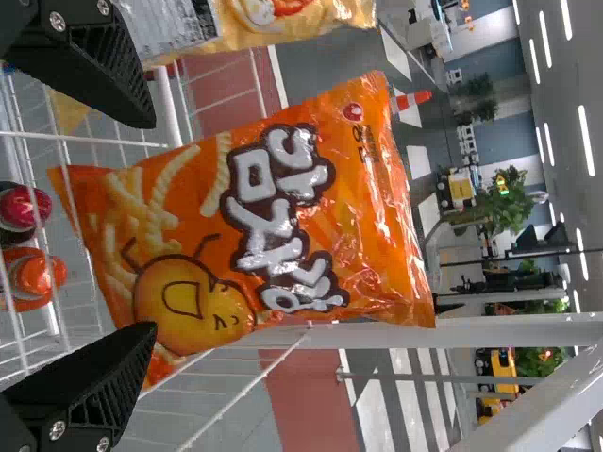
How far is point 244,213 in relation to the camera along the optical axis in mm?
219

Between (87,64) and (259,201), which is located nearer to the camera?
(87,64)

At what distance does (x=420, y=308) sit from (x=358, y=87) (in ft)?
0.485

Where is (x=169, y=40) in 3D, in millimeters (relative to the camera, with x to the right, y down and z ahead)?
(-79, -112, 222)

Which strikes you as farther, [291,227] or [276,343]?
[276,343]

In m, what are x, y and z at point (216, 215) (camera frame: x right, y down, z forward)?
(-0.050, -0.006, 0.221)

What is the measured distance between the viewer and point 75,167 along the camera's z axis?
25.8 cm

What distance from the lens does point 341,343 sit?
28.3 cm

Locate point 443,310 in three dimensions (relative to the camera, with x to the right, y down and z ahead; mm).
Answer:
(1488, 895, 3886)

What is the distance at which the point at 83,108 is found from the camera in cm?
24.4

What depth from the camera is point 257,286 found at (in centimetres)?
22.0

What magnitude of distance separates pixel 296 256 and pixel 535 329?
157 millimetres

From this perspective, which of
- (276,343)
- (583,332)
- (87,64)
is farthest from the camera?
(276,343)

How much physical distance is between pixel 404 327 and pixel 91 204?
228 mm

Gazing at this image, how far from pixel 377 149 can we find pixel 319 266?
82 millimetres

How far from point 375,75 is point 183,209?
15.3 centimetres

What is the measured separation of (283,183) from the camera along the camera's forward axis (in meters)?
0.220

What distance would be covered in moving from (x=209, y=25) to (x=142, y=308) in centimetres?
17.8

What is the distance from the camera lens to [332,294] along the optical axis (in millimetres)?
229

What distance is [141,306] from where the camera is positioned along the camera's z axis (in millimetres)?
230

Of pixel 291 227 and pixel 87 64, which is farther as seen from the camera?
pixel 291 227

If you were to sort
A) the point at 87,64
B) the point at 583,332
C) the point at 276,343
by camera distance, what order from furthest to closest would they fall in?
the point at 276,343 > the point at 583,332 > the point at 87,64

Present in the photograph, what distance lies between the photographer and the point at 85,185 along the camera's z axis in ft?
0.809
